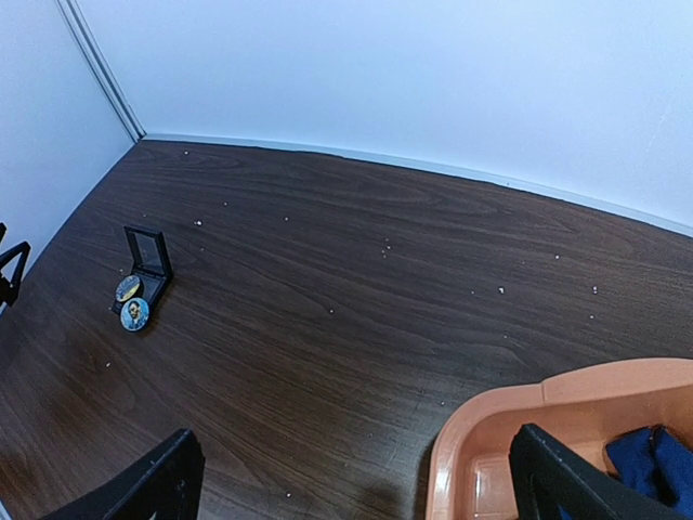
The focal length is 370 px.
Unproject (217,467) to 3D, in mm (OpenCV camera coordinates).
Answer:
(-130, 202, 298)

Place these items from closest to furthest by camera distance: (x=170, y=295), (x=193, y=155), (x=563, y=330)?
(x=563, y=330) → (x=170, y=295) → (x=193, y=155)

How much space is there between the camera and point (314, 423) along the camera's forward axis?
0.32 m

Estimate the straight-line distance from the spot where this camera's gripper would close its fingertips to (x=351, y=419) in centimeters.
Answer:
24.1

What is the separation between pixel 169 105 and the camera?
63.7 centimetres

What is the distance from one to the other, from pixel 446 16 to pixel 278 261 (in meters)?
0.35

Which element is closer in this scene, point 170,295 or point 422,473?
point 422,473

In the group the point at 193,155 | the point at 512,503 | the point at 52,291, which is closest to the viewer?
the point at 512,503

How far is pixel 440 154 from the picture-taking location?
49.7 cm

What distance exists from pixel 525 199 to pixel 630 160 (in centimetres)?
15.7

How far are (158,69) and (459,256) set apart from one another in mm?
625

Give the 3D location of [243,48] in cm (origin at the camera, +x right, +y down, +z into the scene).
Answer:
(-16.4, -31.5, 47.5)

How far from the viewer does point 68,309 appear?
1.463ft

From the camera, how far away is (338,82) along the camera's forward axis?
47.0cm

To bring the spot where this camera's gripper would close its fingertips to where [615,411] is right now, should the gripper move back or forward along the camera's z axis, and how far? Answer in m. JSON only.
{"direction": "forward", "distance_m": 0.112}

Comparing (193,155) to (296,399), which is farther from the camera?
(193,155)

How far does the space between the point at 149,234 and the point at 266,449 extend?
0.953ft

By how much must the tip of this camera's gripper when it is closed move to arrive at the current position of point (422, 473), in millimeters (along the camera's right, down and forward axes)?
(59, 131, 182)

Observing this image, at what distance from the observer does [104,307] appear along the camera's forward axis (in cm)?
43.8

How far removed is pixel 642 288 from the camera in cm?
33.3

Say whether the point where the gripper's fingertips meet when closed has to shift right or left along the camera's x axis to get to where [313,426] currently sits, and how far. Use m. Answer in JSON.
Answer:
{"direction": "left", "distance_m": 0.037}

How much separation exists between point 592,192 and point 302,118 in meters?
0.45

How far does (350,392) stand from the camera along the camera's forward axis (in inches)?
12.99

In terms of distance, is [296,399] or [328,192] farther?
[328,192]

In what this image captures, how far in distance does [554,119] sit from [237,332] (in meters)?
0.45

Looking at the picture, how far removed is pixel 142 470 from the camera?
6.6 centimetres

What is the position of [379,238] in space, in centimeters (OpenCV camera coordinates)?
(3.3, -2.2, 43.3)
